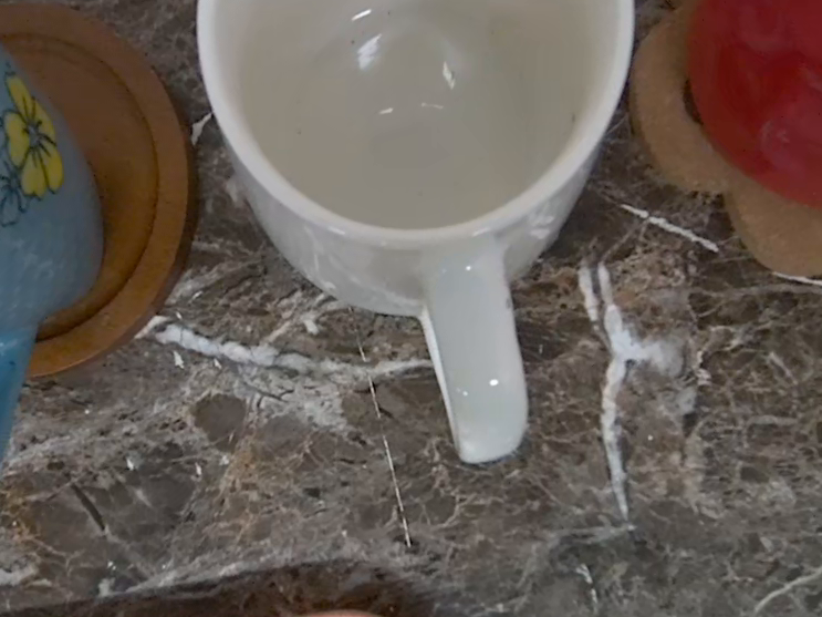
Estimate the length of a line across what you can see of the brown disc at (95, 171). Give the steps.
True size ≈ 9.8 cm
Endpoints: (71, 9), (121, 342)
Apparent size = √((121 - 71)² + (342 - 9)²) = 337 px
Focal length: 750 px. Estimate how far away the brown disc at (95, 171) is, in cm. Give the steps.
Distance from the camera = focal length · true size / apparent size = 750 · 9.8 / 337 = 21.8 cm
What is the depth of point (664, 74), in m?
0.221
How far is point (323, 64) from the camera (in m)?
0.223
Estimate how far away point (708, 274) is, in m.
0.222
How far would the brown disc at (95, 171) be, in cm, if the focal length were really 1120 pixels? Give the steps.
Distance from the camera = focal length · true size / apparent size = 1120 · 9.8 / 337 = 32.6 cm
